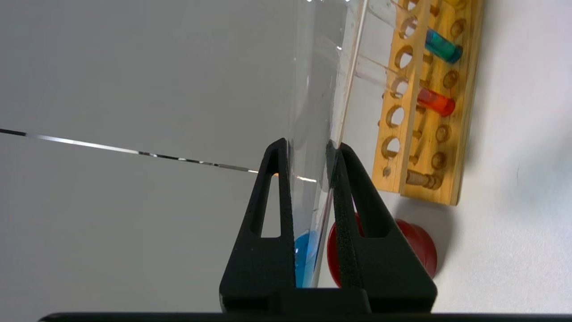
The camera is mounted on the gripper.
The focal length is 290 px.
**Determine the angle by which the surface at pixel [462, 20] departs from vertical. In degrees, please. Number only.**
83

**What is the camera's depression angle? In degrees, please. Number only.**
26

